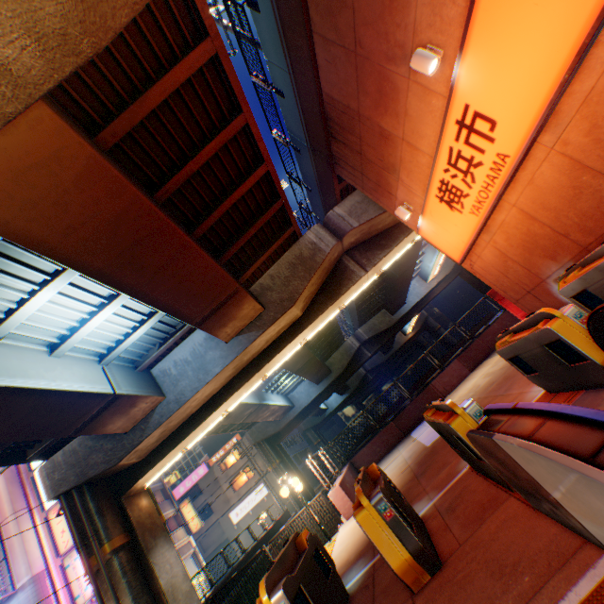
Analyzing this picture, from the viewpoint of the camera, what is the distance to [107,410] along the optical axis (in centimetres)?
1042

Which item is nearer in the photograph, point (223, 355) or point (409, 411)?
point (223, 355)

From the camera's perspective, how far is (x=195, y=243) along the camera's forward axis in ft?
26.4

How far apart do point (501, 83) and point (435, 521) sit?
22.6ft

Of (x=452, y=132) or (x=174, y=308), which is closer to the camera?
(x=452, y=132)

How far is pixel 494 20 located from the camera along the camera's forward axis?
13.5 feet

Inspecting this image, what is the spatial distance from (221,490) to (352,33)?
50.3 m

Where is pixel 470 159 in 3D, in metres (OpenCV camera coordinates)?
(3.37, -2.86, 6.04)

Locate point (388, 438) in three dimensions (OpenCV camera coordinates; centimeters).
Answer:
(427, 674, 1493)

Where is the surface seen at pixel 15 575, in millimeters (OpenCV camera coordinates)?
(-19028, 18150, 20062)

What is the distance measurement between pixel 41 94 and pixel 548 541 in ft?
23.4

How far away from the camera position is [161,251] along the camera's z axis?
290 inches

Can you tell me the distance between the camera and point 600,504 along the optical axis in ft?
5.44

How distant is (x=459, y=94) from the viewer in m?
5.28

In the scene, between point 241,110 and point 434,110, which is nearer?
point 434,110

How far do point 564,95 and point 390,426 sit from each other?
14165 millimetres

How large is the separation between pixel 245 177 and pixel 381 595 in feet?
33.2

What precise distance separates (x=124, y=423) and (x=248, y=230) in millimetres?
8897

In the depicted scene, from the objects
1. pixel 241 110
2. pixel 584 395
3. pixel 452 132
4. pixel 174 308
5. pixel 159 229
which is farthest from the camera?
pixel 174 308

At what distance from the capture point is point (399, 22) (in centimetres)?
540

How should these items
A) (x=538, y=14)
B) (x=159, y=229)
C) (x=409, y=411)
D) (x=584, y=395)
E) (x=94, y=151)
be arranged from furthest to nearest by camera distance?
(x=409, y=411), (x=159, y=229), (x=94, y=151), (x=584, y=395), (x=538, y=14)

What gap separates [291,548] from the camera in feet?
16.7

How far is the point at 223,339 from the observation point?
40.5 ft
